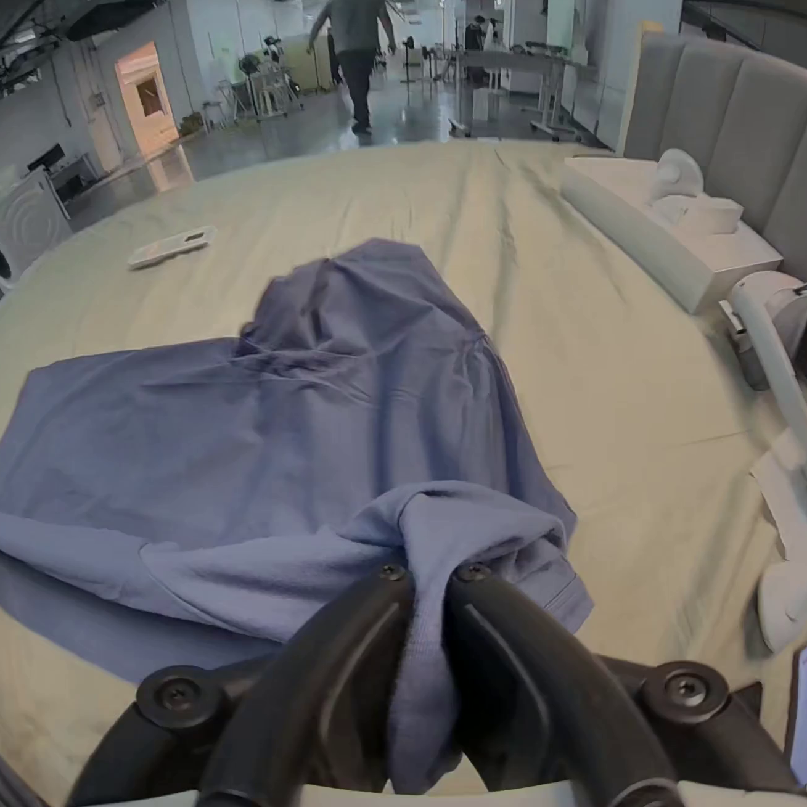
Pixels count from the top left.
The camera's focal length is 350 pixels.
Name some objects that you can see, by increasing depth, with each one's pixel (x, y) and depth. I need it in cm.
- white box: [699, 270]; 28.0 cm
- white VR controller: [677, 173]; 29.0 cm
- white remote control: [153, 253]; 40.7 cm
- white box: [486, 100]; 253.7 cm

